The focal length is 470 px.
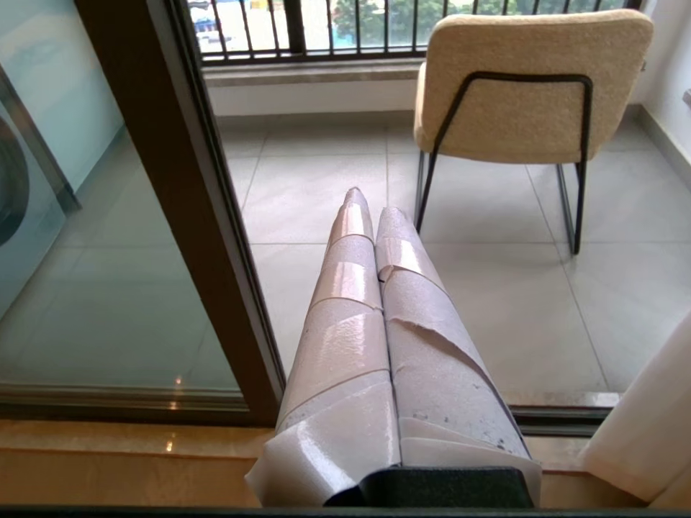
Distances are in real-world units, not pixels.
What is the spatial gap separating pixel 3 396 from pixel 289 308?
2.733 ft

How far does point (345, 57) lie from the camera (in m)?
2.209

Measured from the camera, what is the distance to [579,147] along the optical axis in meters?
1.395

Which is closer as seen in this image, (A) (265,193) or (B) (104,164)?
(B) (104,164)

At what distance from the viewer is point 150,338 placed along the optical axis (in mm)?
990

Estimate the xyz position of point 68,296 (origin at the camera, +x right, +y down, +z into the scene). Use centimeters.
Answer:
(-53.6, 7.3, 89.1)

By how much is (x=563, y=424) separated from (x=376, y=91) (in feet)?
5.440

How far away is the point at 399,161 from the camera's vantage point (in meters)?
2.084

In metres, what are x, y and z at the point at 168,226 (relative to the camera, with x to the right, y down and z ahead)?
(-0.275, -0.049, 0.723)

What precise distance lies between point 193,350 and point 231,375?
11.2 cm

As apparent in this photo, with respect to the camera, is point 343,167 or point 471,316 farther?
point 343,167

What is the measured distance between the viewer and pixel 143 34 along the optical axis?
50.1 cm

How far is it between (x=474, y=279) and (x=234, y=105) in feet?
4.754

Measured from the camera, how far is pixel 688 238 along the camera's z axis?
1702mm

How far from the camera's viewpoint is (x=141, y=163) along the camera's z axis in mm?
634

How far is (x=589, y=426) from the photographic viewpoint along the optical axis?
1.180 m

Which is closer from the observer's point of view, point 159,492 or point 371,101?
point 159,492

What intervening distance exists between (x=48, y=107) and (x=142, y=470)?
3.045ft

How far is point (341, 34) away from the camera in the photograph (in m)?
2.158

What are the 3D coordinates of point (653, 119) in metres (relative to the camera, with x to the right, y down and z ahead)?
(1.422, -0.644, 2.191)

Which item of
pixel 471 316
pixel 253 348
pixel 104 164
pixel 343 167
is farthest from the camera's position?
pixel 343 167

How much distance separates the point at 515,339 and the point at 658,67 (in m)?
1.619

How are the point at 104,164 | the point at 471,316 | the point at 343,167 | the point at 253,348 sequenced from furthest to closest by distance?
the point at 343,167 → the point at 471,316 → the point at 253,348 → the point at 104,164
